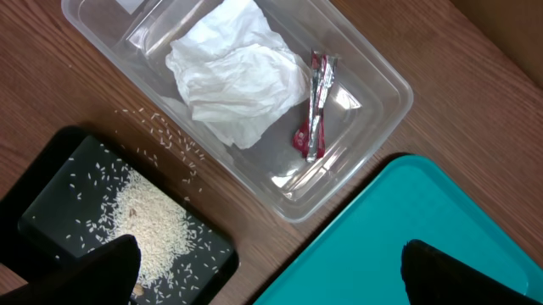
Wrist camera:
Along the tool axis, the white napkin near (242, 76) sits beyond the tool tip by 26 centimeters.
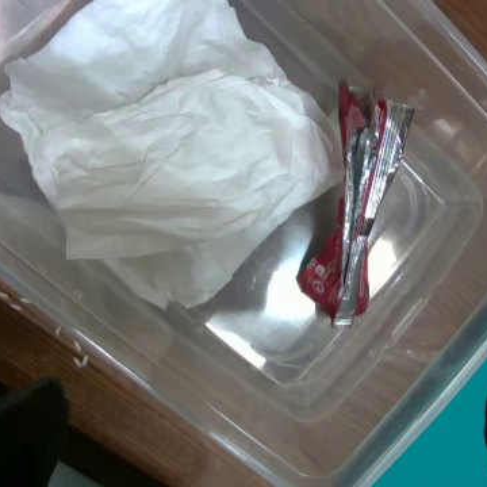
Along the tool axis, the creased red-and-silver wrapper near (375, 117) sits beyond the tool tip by 13 centimeters.
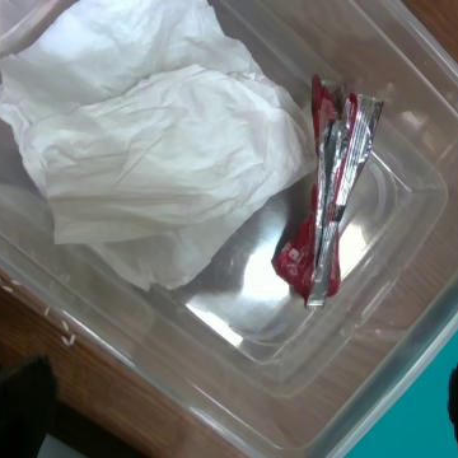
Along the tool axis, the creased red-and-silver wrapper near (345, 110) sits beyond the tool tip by 13 centimeters.
